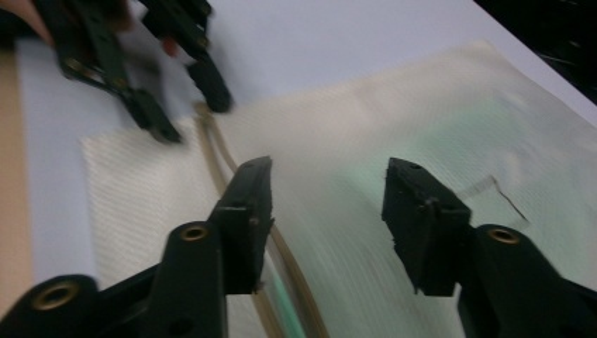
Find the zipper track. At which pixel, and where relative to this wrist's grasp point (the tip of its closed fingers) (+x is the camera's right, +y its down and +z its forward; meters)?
(282, 269), offset (-0.018, 0.051, 0.062)

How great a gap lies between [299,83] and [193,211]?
0.147 meters

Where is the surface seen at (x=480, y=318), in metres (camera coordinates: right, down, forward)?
(0.038, 0.031, 0.063)

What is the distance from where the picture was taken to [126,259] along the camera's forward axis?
6.54 inches

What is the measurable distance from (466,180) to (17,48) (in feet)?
1.165

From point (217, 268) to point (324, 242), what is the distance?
0.131 m

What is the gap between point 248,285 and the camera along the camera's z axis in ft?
0.263

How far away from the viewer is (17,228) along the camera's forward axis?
6.77 inches

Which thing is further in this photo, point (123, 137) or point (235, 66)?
point (235, 66)

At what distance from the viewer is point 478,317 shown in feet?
0.211

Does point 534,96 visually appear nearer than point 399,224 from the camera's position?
No

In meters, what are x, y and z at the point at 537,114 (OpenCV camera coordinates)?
(0.210, -0.047, 0.266)

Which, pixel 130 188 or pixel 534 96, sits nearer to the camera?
pixel 130 188

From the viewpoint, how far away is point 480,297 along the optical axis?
0.065m

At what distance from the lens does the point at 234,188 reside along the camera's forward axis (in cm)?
8.5

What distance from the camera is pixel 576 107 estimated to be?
290 mm

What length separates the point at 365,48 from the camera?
30.8cm

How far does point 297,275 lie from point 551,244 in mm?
169
